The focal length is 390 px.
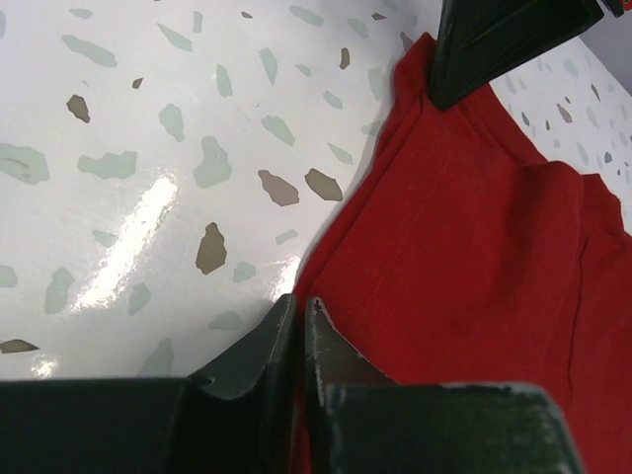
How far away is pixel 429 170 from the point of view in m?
0.198

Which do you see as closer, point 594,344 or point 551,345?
point 551,345

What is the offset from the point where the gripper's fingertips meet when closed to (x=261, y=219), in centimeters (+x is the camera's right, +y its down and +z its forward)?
(-1.7, -3.3, 1.1)

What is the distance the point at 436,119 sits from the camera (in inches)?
8.38

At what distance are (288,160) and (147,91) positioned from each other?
2.44 inches

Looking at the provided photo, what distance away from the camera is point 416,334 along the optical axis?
0.548 feet

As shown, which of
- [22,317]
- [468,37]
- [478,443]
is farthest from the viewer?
[468,37]

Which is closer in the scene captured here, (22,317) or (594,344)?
(22,317)

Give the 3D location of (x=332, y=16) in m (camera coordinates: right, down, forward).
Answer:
(0.005, -0.120, 0.205)

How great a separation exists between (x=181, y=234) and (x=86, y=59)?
72 mm

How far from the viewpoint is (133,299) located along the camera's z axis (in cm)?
13.0

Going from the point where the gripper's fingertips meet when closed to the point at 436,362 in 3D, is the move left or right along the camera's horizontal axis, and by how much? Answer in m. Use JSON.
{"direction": "right", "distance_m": 0.058}

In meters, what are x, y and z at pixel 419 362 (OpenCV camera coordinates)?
(0.041, 0.052, 0.163)

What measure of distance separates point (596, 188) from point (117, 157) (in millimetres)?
317

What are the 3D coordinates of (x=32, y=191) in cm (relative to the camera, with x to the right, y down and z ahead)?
(-9.3, -1.6, 12.2)

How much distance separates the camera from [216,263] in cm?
14.6

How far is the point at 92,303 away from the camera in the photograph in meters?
0.124

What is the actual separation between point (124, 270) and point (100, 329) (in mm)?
20

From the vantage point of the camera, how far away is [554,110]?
302 millimetres

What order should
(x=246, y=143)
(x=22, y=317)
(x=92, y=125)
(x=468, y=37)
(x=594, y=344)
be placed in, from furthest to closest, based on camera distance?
(x=594, y=344) > (x=468, y=37) > (x=246, y=143) > (x=92, y=125) > (x=22, y=317)

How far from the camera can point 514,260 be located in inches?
7.70

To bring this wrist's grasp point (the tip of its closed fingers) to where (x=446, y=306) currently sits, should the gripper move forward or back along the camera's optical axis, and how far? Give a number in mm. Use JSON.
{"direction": "forward", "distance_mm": 29}

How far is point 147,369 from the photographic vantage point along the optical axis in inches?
5.01

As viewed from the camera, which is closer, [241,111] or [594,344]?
[241,111]

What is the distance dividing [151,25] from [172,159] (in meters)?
0.058

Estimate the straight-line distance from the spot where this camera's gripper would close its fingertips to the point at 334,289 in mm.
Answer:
16

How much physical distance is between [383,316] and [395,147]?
0.087 meters
